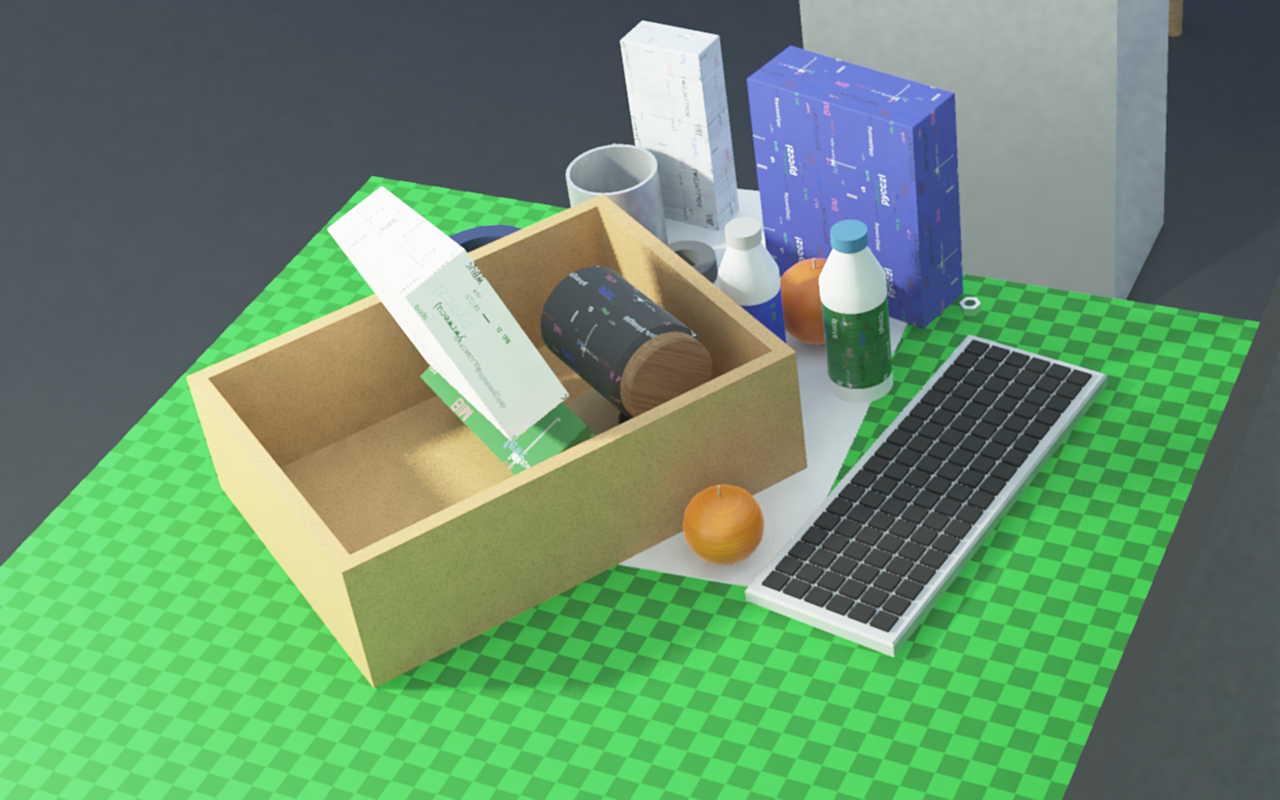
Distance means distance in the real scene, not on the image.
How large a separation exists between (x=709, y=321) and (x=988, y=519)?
0.942ft

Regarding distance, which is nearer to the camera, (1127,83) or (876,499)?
(876,499)

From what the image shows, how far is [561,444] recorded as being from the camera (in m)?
1.755

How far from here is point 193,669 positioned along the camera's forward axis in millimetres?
1731

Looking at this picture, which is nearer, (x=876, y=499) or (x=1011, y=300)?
(x=876, y=499)

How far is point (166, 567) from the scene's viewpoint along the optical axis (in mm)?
1830

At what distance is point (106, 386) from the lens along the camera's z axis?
3562 mm

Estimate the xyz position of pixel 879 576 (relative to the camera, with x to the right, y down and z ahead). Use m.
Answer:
(0.182, 0.134, 1.692)

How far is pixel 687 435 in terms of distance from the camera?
1733 mm

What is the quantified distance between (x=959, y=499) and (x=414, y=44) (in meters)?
2.771

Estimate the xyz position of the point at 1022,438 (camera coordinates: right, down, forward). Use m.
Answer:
(0.308, 0.031, 1.796)

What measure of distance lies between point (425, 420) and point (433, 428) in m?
0.015

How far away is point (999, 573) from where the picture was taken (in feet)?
5.586

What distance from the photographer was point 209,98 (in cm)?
425.5

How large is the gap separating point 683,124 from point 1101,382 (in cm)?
46.5

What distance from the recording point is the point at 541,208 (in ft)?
7.157

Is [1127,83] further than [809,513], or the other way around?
[1127,83]
